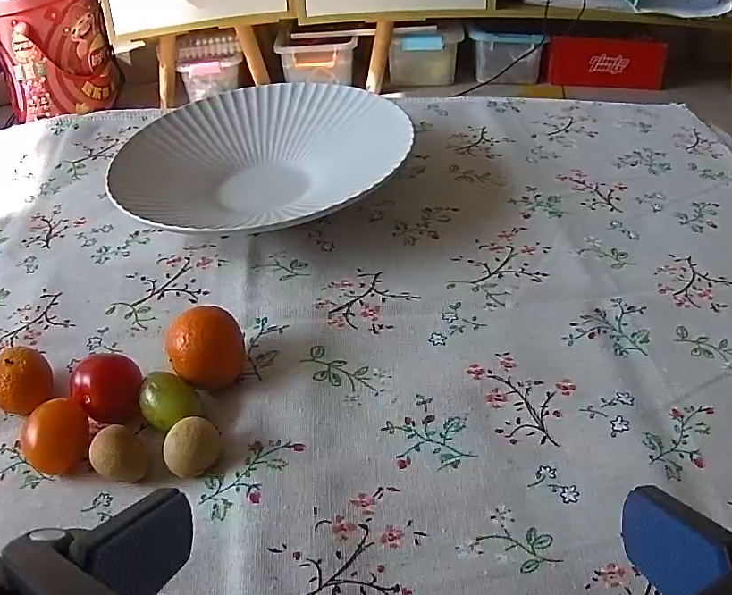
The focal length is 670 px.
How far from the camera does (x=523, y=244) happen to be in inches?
16.14

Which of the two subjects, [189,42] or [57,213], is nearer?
[57,213]

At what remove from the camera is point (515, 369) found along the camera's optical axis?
325 mm

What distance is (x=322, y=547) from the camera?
249mm

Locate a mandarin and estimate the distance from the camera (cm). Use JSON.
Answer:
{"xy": [20, 380], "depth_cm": 30.3}

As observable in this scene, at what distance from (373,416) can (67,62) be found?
1268 mm

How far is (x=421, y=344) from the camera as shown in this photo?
342mm

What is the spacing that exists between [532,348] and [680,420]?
0.085 m

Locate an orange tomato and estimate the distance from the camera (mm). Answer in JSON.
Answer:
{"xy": [55, 435], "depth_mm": 278}

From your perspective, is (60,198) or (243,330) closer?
(243,330)

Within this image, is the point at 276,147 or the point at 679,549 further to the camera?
the point at 276,147

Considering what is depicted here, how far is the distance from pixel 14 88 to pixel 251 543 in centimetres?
136.5

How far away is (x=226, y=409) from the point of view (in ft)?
1.017

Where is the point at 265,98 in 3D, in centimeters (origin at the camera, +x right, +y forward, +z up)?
(-8.0, 51.0, 15.8)

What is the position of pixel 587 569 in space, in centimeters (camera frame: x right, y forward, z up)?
(8.7, 23.6, -10.7)

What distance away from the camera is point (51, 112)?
1289 mm

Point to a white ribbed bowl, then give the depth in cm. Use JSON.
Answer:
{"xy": [261, 156], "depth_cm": 48.7}

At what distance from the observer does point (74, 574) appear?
0.076 m

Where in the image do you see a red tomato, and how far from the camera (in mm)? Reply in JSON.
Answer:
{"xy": [106, 386], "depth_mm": 298}

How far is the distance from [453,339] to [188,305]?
0.152m

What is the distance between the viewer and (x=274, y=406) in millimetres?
310

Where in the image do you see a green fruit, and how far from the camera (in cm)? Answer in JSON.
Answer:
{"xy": [169, 399], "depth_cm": 29.3}
